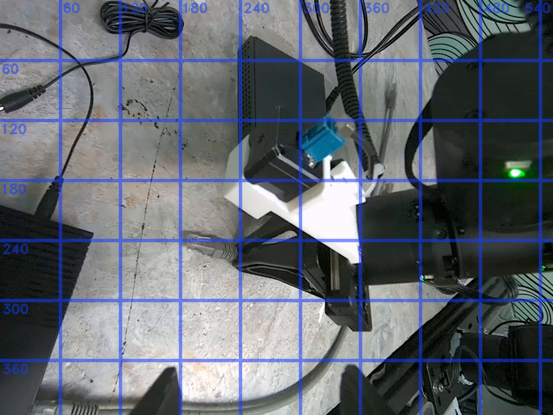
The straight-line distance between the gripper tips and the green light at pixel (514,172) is 11.6 cm.
